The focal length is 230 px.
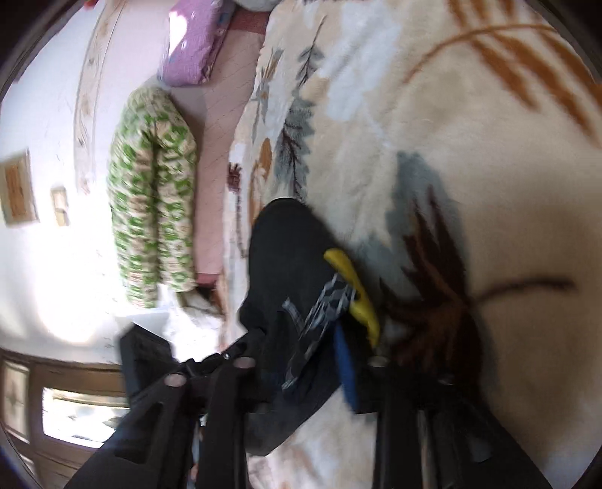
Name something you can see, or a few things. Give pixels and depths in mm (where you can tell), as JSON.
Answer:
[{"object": "green patterned cushion", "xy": [154, 196], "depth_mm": 399}, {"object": "grey patterned waistband", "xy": [323, 305]}, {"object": "black pants", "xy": [285, 256], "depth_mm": 151}]

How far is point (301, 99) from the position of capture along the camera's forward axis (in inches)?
6.38

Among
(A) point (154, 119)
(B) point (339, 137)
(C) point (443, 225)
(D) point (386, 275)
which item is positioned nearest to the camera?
(C) point (443, 225)

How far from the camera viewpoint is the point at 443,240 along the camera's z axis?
7.9cm

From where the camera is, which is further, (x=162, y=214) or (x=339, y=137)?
(x=162, y=214)

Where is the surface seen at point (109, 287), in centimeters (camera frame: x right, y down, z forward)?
(-95.1, 13.4, 80.8)

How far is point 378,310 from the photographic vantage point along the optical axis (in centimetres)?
11.5

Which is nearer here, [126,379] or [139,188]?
[126,379]

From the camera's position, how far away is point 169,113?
0.300 metres

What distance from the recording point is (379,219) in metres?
0.111

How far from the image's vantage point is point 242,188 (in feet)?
1.281

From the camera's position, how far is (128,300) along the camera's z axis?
0.477 metres

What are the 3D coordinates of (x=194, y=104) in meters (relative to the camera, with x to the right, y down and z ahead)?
(-0.230, -0.316, 0.355)

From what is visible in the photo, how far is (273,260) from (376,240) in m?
0.076

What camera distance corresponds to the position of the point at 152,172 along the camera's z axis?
352mm

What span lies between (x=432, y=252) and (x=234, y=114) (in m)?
0.470

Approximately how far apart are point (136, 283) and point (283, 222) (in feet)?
1.612

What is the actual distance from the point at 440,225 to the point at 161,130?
16.77 inches
